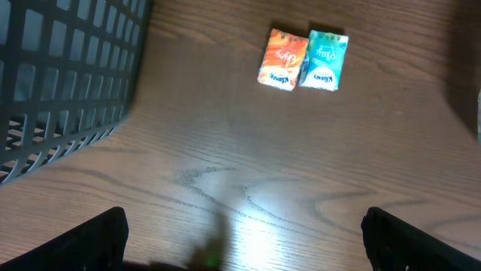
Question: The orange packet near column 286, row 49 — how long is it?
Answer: 7.3 centimetres.

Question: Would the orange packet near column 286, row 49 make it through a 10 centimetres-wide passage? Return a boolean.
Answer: True

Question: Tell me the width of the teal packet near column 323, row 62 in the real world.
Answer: 5.0 centimetres.

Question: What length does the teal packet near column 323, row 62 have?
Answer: 7.3 centimetres.

